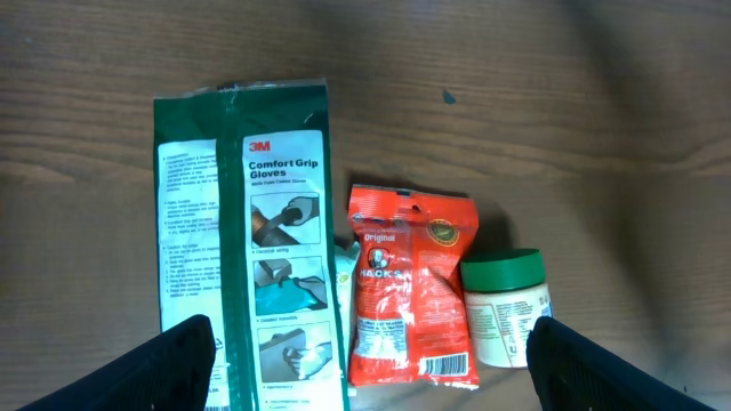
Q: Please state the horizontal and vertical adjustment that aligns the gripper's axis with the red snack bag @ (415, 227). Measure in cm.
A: right 3.8, then down 7.6
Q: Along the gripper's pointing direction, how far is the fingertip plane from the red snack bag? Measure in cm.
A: 19.3
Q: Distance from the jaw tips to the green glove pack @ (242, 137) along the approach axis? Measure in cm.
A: 20.4
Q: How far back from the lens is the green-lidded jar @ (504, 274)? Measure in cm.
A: 28.2
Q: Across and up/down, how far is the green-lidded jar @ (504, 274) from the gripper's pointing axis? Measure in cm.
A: right 10.4, then down 9.9
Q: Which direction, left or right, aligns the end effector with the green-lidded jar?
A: right
